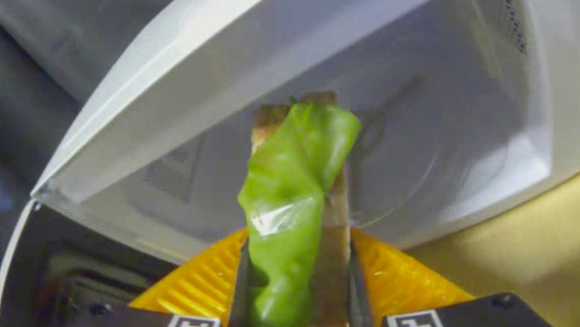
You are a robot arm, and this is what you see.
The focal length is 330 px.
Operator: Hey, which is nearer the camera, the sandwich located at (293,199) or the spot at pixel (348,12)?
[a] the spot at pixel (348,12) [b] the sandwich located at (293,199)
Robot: a
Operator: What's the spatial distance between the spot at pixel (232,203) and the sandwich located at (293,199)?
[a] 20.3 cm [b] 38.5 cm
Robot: a
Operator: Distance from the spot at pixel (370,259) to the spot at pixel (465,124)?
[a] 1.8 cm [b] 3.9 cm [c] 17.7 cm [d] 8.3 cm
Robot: c
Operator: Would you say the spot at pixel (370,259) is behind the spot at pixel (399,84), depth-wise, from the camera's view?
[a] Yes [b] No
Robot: b
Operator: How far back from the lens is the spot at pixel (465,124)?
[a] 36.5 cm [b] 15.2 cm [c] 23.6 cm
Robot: c
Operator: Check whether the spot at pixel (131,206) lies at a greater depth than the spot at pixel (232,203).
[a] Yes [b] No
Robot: b
